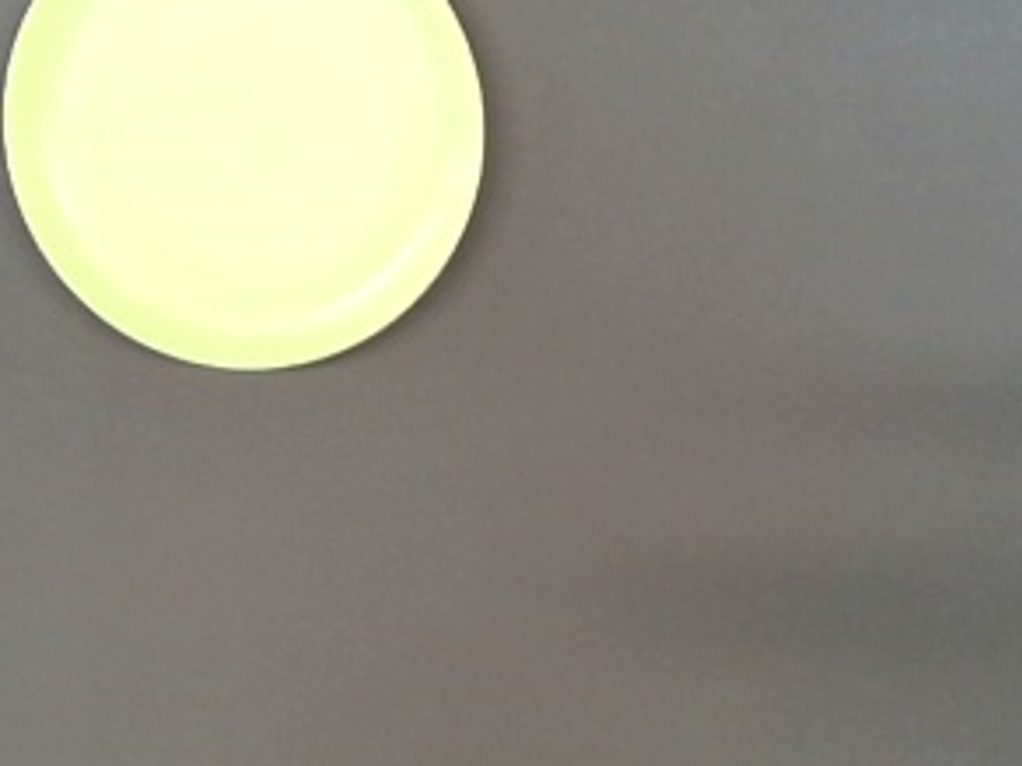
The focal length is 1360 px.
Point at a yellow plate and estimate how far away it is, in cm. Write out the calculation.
Location: (246, 99)
Edge pixels: (5, 125), (481, 125)
Size in pixels = 481 - 5 = 476 px
Physical size: about 18.4 cm
Distance from the camera = focal length * physical size / size in pixels = 1360 * 18.4 / 476 = 52.6 cm
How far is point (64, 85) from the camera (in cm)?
52.6
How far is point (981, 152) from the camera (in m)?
0.54
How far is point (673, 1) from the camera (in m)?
0.52
